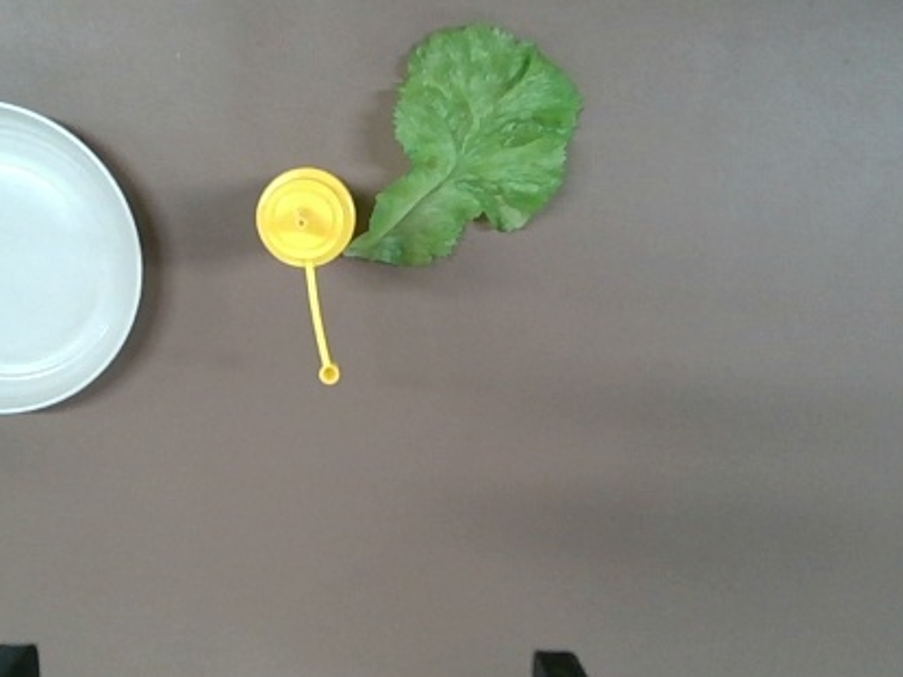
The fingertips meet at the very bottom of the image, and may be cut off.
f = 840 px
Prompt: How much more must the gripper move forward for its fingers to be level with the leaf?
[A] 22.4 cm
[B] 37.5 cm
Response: [B]

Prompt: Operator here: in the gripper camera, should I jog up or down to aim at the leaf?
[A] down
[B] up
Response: [B]

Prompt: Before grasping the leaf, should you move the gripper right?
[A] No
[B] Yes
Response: [B]

